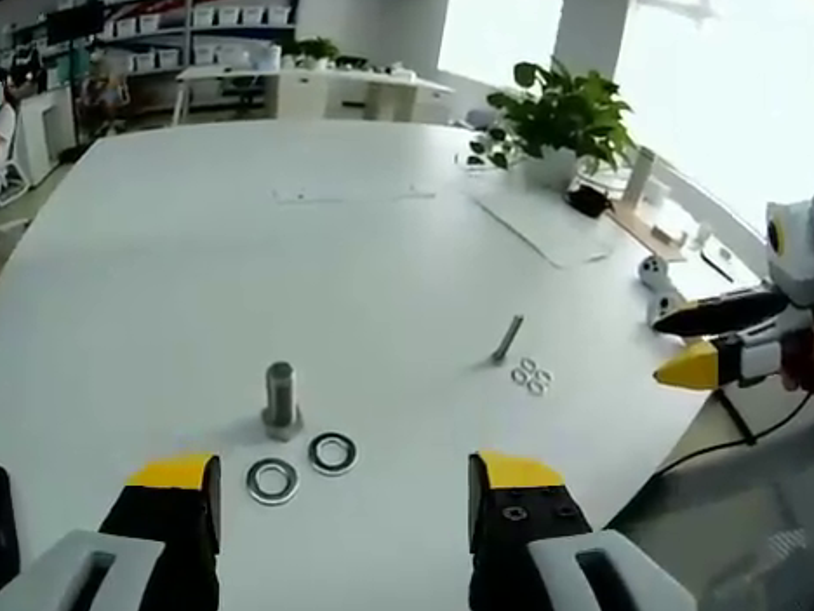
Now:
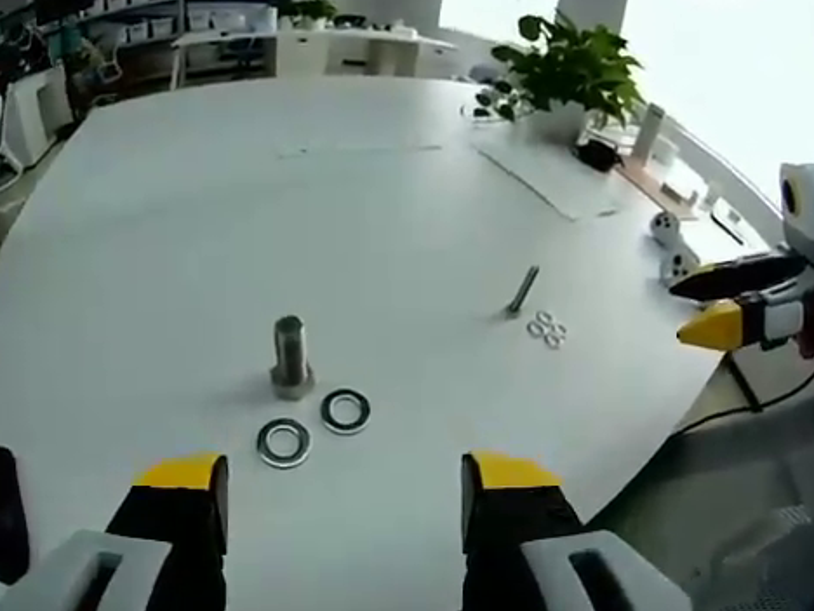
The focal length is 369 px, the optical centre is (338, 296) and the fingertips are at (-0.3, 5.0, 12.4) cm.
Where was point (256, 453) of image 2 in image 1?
[246, 488]
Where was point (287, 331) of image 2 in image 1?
[279, 376]
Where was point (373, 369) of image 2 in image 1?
[360, 414]
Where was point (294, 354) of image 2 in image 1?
[285, 397]
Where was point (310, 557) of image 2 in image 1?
[299, 587]
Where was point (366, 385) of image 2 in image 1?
[353, 428]
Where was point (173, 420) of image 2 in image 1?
[165, 453]
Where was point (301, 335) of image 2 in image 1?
[292, 379]
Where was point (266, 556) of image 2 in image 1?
[259, 584]
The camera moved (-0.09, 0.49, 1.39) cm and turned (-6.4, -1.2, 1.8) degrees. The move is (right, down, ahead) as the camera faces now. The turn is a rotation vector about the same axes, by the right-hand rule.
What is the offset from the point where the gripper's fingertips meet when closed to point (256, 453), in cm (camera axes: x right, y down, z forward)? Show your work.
Same point in image 1: (246, 488)
Lens distortion: too large to triangulate
Depth by eye ≈ 22.8 cm
Right of the camera ≈ -5.5 cm
Down from the camera ≈ 10.6 cm
From the fingertips = (right, down, depth) − fingertips = (-5.5, 10.6, 22.8) − (-0.3, 5.0, 12.4) = (-5.2, 5.6, 10.4) cm
Is that point where the fingertips would close? no
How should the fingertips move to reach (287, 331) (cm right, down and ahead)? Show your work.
Same point in image 1: (279, 376)
Lens distortion: small
Without the rotation = (279, 376) rotated by (6.4, 1.2, -1.8) degrees = (290, 335)
Disparity in y = 335 − 331 = 4 px, too small to triangulate
Depth by eye ≈ 21.9 cm
Right of the camera = (x − centre x) × depth ÷ focal length = (287 − 338) × 21.9 ÷ 369 = -3.0 cm
Down from the camera = (y − centre y) × depth ÷ focal length = (331 − 296) × 21.9 ÷ 369 = 2.1 cm
From the fingertips = (right, down, depth) − fingertips = (-3.0, 2.1, 21.9) − (-0.3, 5.0, 12.4) = (-2.7, -2.9, 9.5) cm
Is that point where the fingertips would close? no
